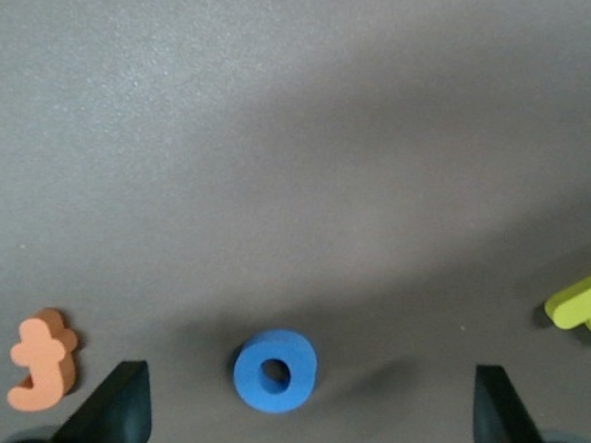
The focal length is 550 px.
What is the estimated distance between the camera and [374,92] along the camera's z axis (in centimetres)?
15.8

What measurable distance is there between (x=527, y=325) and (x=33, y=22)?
17.4 cm

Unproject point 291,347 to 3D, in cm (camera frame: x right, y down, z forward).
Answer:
(-0.1, 3.8, 17.2)

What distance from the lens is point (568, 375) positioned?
0.570 feet

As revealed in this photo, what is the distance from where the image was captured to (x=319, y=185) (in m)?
0.166

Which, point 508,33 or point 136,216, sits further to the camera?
point 136,216

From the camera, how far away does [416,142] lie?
16.0 centimetres

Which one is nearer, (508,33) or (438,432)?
(508,33)

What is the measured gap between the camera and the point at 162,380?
186 mm

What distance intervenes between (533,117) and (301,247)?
8.0 cm

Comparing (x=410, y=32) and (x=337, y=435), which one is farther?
(x=337, y=435)

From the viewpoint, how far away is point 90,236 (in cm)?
17.7

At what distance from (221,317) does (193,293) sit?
12 mm

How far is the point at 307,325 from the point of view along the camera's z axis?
17.7 cm

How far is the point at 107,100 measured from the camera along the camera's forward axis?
16.6 cm

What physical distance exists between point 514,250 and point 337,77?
0.075 metres

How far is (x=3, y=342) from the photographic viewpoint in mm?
188

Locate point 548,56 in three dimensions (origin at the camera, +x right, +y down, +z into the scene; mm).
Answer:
(73, -48, 150)

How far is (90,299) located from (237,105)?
0.077 m

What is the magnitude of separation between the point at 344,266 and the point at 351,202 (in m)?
0.020

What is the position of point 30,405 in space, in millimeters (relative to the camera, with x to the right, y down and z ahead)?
(-80, 56, 182)
